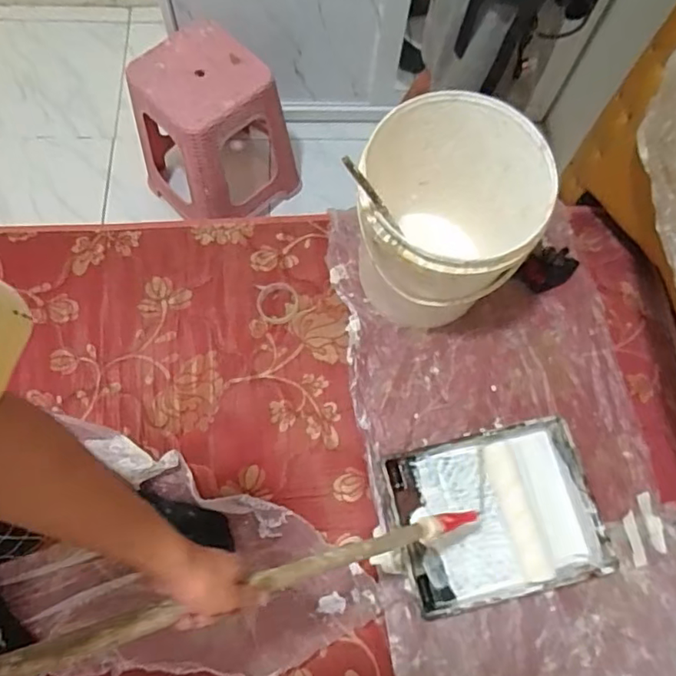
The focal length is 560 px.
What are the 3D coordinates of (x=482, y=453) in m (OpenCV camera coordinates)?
(0.269, 0.215, 1.034)

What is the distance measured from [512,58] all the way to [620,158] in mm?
310

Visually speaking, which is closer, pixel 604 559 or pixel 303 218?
pixel 604 559

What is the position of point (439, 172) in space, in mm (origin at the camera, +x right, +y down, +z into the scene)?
(194, -317, 1065)

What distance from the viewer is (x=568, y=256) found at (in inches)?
46.94

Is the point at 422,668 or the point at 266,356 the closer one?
the point at 422,668

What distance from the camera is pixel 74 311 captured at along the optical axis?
3.667 feet

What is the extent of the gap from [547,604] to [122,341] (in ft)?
3.058

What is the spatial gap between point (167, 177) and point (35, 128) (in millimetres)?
434

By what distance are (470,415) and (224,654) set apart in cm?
60.0

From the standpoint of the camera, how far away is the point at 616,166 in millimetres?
1090

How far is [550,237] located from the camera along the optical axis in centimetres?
120.0

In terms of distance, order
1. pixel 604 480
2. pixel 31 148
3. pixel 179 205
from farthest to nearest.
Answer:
1. pixel 31 148
2. pixel 179 205
3. pixel 604 480

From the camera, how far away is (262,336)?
3.701 feet

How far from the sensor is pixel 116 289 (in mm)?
1139

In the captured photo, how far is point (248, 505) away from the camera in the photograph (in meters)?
1.041

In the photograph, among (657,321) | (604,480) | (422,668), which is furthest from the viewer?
(657,321)

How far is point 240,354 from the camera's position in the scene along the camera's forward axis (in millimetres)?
1121

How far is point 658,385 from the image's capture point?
109.9 centimetres

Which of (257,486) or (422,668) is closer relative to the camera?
(422,668)

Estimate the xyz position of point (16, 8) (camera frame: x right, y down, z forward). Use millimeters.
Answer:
(-980, -1003, 1694)

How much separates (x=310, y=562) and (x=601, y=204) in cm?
95.4

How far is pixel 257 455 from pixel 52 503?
65.5cm
